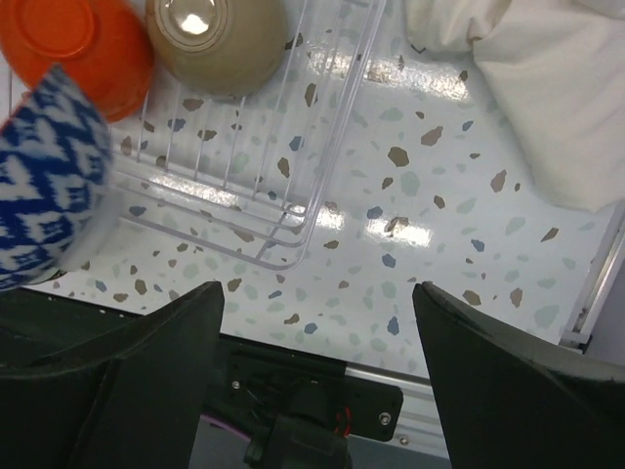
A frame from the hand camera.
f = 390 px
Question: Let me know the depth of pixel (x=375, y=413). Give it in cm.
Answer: ~43.2 centimetres.

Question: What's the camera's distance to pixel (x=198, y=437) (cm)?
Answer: ~48.1 centimetres.

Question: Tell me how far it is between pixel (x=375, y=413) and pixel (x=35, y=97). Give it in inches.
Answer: ~16.5 inches.

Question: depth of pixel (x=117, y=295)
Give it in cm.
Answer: ~44.1 centimetres.

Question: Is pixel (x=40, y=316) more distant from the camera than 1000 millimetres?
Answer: No.

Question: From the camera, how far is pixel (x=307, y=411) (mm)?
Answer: ~372 millimetres.

